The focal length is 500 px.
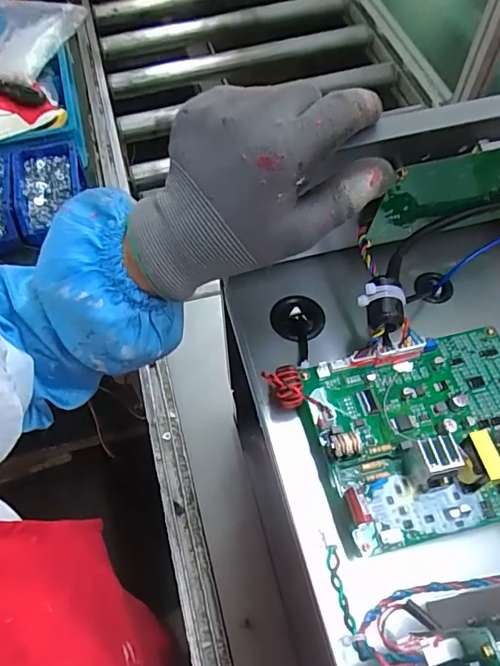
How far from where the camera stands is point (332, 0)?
1.18 metres

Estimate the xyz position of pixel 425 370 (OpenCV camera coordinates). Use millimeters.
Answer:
(122, 26, 356)

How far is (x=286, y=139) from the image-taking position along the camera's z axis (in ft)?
0.80

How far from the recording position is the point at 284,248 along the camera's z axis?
27.9 cm

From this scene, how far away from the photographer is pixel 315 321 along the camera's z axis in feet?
1.33

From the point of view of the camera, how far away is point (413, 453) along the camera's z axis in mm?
319

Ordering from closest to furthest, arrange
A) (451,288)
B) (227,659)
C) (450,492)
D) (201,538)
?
(450,492) → (451,288) → (227,659) → (201,538)

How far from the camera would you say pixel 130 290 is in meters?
0.30

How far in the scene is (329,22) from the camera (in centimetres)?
120.4

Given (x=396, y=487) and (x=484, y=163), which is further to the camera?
(x=484, y=163)

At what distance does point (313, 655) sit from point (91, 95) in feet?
3.28

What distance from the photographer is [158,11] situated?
3.762 ft

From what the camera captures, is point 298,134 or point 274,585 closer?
point 298,134

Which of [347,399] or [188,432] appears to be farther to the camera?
[188,432]

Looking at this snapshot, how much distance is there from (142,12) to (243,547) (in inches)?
45.42

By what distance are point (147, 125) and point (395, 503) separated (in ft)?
2.97

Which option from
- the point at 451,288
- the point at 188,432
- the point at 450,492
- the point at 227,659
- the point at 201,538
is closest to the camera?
the point at 450,492

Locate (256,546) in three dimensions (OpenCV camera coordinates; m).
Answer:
(0.007, 0.253, 0.583)

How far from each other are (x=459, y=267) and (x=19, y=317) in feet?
1.11

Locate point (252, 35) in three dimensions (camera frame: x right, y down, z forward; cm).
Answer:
(0.3, -67.7, 120.0)

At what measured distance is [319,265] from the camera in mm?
428

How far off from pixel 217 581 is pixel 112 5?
1.20 meters

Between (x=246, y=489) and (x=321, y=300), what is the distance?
0.31 m
